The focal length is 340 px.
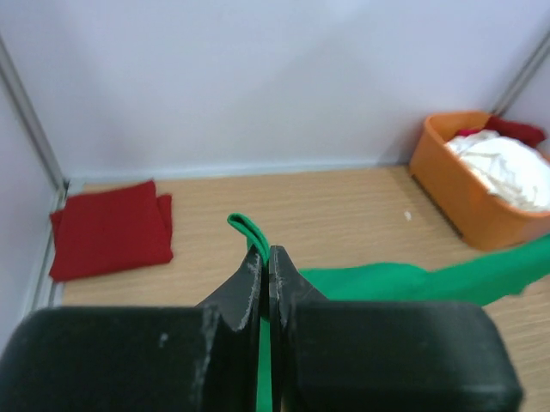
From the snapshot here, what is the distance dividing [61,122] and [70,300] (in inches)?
14.95

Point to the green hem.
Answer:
[245, 230]

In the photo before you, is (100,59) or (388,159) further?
(388,159)

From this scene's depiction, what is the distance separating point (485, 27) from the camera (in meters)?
0.77

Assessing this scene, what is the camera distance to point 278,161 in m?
0.95

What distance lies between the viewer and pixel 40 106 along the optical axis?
2.248 feet

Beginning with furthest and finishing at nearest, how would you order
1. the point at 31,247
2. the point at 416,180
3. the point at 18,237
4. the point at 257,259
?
the point at 416,180 > the point at 31,247 > the point at 18,237 > the point at 257,259

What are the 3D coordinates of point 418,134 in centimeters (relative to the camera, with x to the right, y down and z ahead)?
(42.2, -21.7, 99.0)

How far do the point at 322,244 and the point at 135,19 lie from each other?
1.934 ft

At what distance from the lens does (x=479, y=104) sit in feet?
3.13

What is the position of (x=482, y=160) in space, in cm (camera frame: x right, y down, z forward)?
(50.0, -11.4, 80.9)

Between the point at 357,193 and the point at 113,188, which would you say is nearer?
the point at 113,188

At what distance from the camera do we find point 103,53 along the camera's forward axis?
638 mm

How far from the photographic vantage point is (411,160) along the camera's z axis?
98.1 centimetres

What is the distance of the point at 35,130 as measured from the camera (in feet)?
2.30

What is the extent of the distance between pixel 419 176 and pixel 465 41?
34.8 centimetres

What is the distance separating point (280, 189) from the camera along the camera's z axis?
2.911 ft

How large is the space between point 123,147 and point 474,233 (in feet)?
2.86
